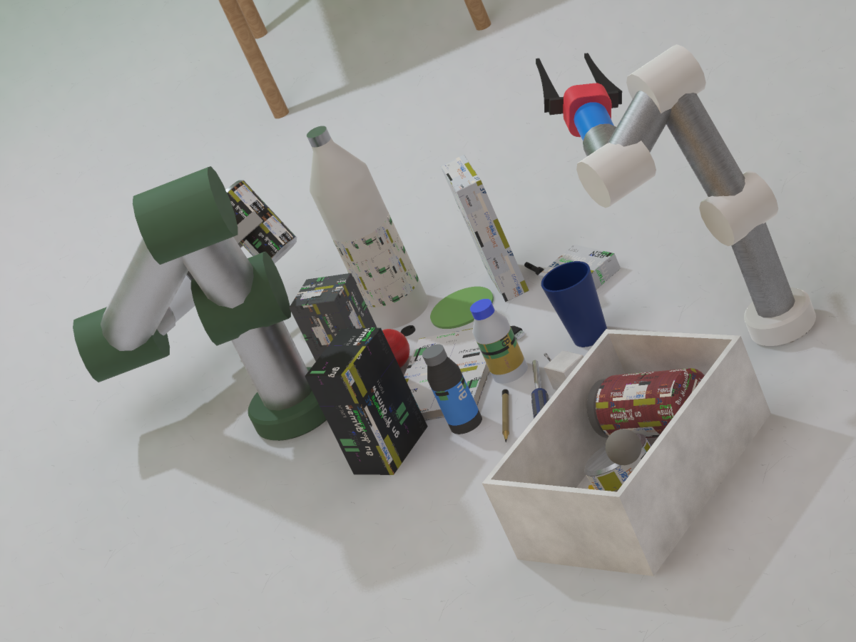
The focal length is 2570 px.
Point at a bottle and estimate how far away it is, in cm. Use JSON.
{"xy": [497, 343], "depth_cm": 339.7}
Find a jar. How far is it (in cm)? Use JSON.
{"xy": [640, 401], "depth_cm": 308.8}
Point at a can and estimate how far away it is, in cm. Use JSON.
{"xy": [269, 229], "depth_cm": 370.8}
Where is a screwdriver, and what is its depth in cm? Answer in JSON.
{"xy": [538, 391], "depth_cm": 333.8}
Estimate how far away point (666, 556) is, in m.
2.980
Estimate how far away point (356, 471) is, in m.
3.380
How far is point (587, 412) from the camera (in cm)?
315.3
